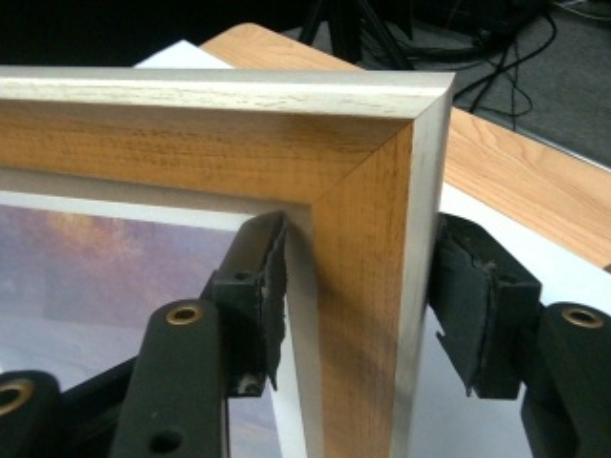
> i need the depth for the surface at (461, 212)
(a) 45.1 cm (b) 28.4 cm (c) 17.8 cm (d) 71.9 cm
b
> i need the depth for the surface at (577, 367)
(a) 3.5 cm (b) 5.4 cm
b
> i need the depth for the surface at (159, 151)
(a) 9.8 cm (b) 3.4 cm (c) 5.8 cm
a
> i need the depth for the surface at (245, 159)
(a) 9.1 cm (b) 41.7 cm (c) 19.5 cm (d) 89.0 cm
a
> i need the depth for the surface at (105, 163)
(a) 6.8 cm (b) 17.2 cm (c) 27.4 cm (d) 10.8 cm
d
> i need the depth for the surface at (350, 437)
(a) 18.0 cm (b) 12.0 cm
b
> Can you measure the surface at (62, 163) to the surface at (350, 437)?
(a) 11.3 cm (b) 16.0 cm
a
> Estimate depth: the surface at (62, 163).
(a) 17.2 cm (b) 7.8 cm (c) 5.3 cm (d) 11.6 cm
d
